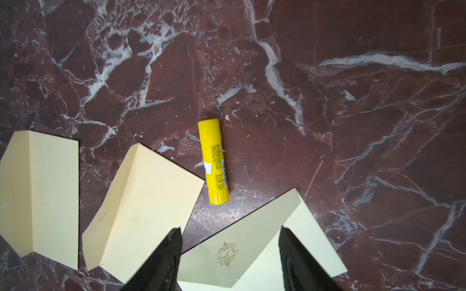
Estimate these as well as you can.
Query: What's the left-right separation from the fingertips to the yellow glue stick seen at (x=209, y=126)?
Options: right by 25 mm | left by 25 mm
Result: left by 25 mm
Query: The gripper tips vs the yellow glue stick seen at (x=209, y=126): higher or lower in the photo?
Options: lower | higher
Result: lower
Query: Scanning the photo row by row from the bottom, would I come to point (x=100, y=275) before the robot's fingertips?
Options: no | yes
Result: yes
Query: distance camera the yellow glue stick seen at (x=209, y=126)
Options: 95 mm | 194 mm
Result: 194 mm
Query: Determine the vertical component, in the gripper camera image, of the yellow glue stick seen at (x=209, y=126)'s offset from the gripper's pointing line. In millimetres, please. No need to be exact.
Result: up by 17 mm
